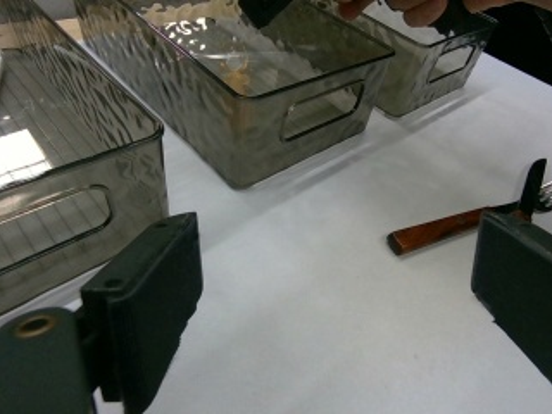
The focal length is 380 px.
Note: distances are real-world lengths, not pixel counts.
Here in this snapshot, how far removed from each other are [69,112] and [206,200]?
136mm

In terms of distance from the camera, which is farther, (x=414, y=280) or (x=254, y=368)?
(x=414, y=280)

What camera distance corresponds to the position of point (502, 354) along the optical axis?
8.15 inches

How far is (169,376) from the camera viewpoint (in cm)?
18.4

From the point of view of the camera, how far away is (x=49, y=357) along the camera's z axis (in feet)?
0.180

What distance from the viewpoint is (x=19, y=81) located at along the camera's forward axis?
32.3 cm

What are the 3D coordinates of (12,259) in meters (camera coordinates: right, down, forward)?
(-0.141, 0.028, 0.213)

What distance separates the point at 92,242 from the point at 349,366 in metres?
0.149

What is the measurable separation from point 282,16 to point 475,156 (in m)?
0.232

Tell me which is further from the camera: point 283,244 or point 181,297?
point 283,244

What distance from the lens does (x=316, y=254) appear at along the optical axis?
242 mm

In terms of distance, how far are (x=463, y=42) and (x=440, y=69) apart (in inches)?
1.33

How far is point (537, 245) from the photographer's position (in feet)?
0.238

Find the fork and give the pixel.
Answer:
[476,214]

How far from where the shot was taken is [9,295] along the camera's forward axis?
18.9cm

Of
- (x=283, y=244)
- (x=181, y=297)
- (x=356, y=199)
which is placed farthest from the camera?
(x=356, y=199)

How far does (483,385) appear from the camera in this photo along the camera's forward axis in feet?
0.636

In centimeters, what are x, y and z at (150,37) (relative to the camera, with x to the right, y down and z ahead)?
(-8.7, -11.9, 27.0)
